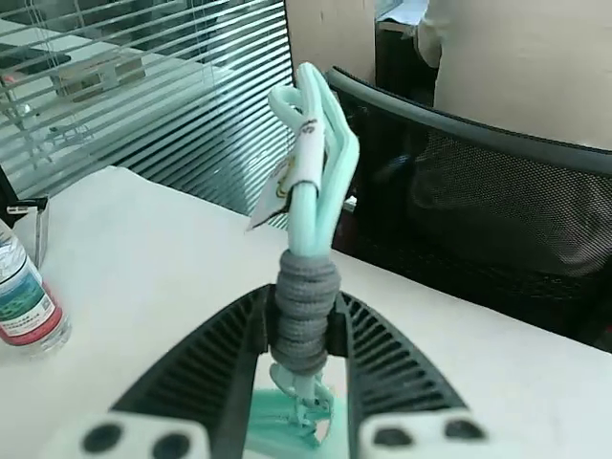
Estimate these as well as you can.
From the lens, the bottle @ (24, 306) is about 42.2 cm away.
The nearer to the camera, of the spot at (34, 27) and the spot at (380, 374), is the spot at (380, 374).
The spot at (32, 304) appears at a camera distance of 43.1 cm.
The camera's distance to the spot at (169, 148) is greater than its distance to the spot at (51, 24) by 27.0 cm.
